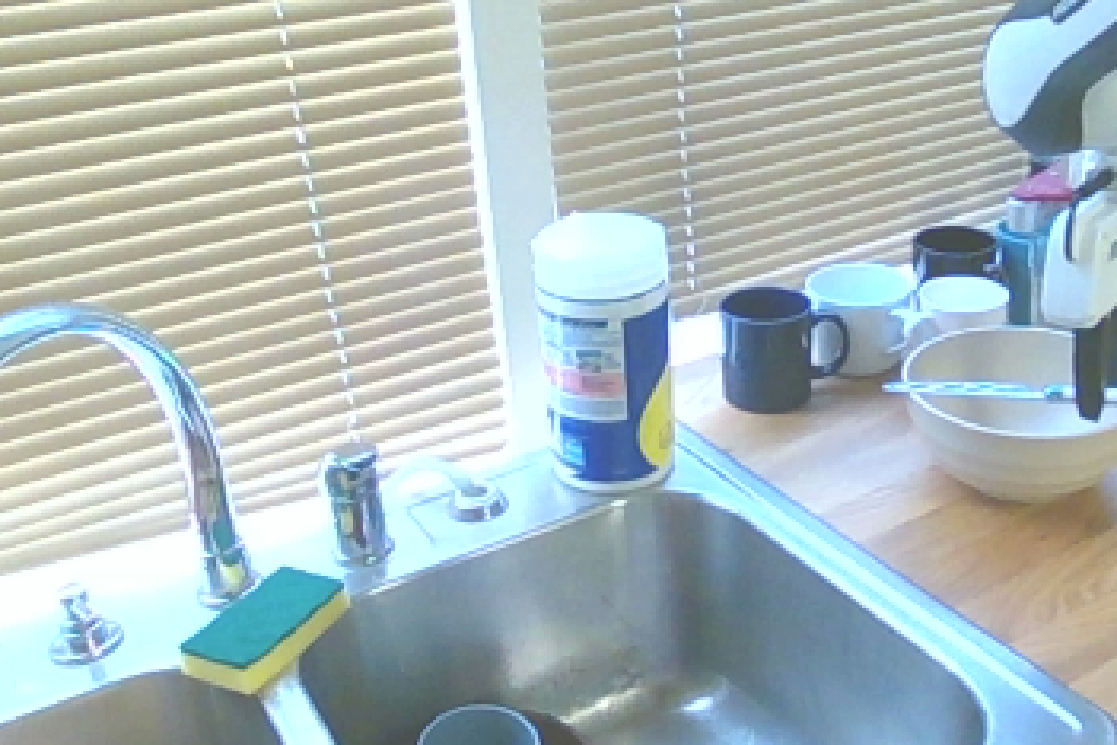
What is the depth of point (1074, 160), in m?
0.86
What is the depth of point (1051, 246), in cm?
83.4
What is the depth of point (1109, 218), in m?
0.83
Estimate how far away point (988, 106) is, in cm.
77.4
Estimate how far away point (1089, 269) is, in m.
0.82
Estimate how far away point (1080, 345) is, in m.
0.90
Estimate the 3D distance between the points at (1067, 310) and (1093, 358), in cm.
7.8
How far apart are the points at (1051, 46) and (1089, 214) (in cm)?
16.2
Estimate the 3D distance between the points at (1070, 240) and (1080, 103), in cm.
12.8
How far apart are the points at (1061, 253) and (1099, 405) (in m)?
0.15
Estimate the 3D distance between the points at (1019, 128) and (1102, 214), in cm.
11.7
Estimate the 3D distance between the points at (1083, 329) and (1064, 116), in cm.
21.7
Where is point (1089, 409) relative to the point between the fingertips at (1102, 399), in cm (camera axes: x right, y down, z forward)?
-2.1, 0.5, -3.1
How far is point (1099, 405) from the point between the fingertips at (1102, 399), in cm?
4.0
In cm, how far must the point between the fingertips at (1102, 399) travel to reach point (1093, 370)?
5.9
